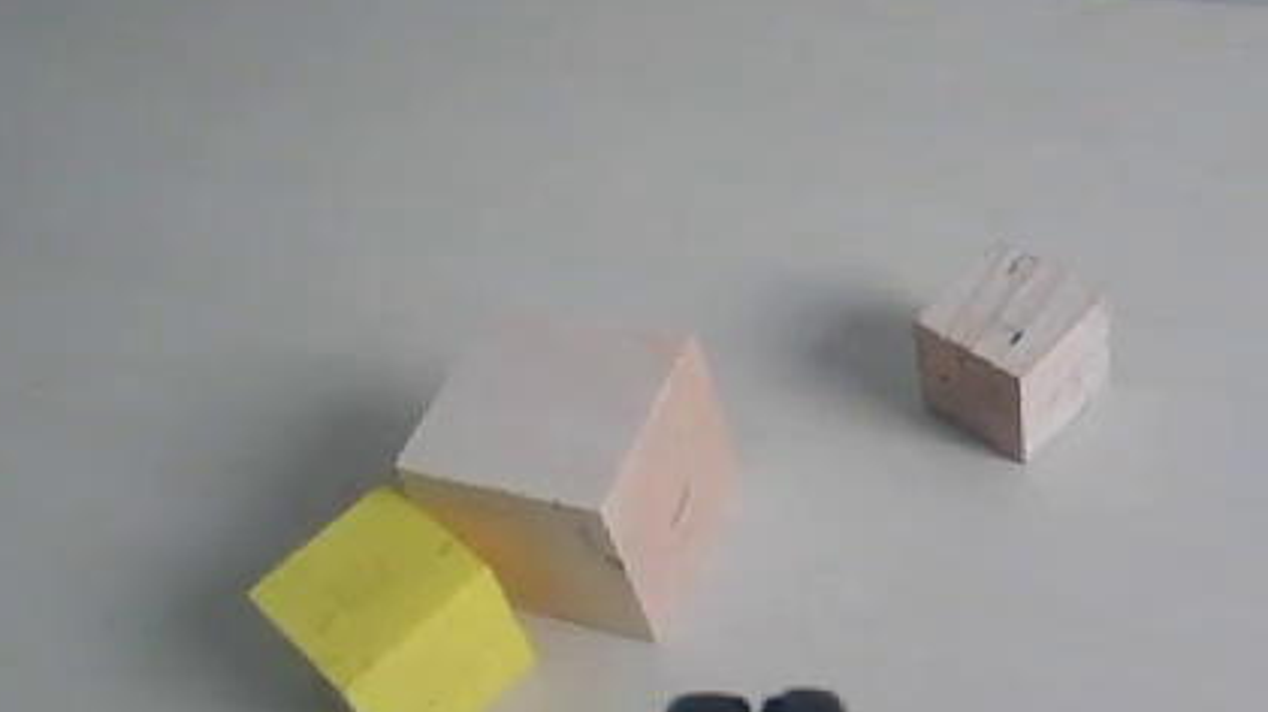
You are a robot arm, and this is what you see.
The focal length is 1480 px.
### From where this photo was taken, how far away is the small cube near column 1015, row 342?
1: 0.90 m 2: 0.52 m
2

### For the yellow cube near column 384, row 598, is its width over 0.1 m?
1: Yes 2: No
2

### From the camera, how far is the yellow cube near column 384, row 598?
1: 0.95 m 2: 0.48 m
2

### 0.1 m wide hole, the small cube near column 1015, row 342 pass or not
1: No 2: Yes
2

